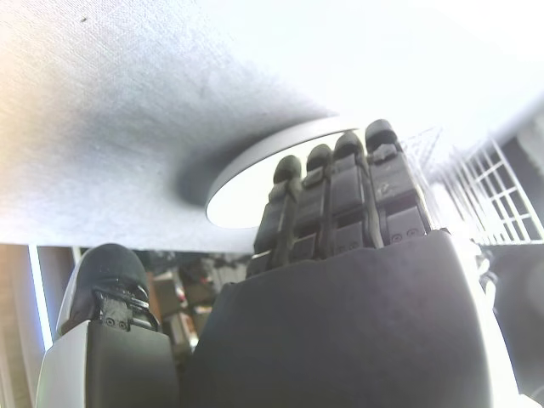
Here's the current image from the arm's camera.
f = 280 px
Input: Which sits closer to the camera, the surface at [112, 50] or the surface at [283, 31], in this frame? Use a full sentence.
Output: Out of the surface at [112, 50] and the surface at [283, 31], closest to the camera is the surface at [112, 50].
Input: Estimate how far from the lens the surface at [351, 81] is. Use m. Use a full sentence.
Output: From the lens, the surface at [351, 81] is about 0.187 metres away.
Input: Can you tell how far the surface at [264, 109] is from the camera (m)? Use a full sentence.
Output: The camera sees the surface at [264, 109] at a depth of 0.180 metres.
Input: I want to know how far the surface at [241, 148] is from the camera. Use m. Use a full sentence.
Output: The depth at the surface at [241, 148] is 0.214 metres.
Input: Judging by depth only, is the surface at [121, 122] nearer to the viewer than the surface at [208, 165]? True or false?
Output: True.
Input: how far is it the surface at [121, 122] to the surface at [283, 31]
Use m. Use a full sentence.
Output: Going straight from the surface at [121, 122] to the surface at [283, 31] covers 0.094 metres.
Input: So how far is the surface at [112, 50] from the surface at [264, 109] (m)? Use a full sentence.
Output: From the surface at [112, 50] to the surface at [264, 109] it is 0.089 metres.
